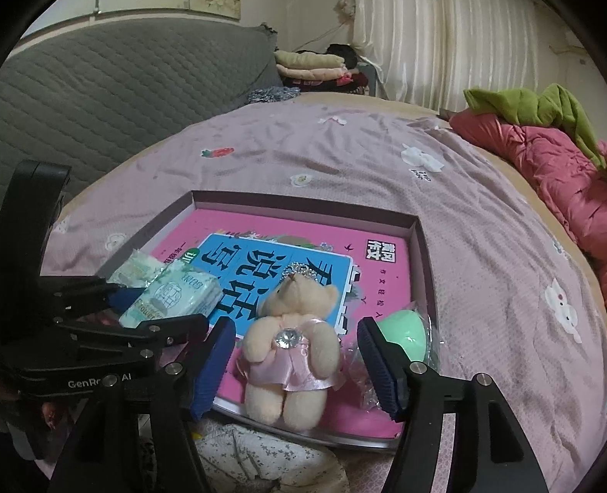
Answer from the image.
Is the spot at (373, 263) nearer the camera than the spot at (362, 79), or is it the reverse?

The spot at (373, 263).

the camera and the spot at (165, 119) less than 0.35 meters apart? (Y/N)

N.

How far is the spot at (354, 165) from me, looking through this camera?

0.385 meters.

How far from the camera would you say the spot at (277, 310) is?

0.151 meters.

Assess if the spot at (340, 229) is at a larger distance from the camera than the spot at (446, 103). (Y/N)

N.

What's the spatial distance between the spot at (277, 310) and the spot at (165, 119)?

0.860 meters.

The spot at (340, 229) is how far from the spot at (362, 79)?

2.231 meters.

